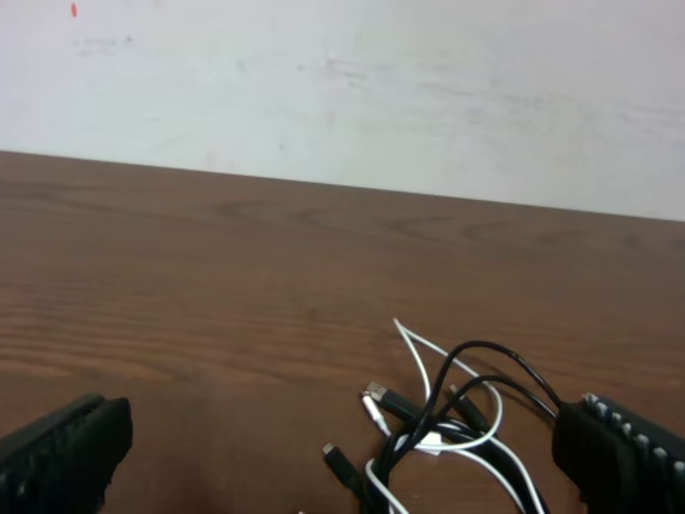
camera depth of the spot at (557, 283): 48.3cm
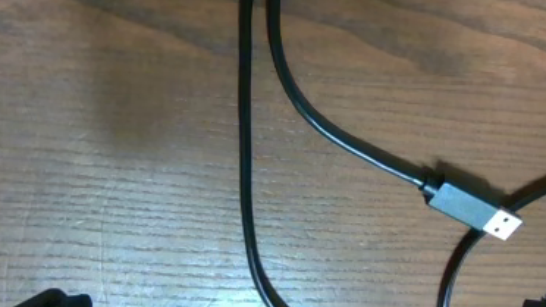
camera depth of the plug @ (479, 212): 19.2cm
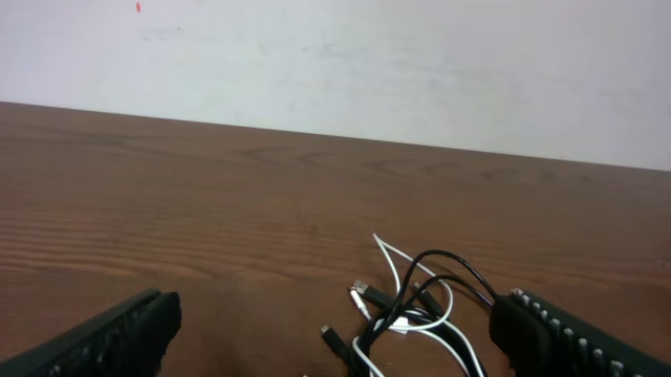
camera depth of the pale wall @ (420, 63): 55.4cm
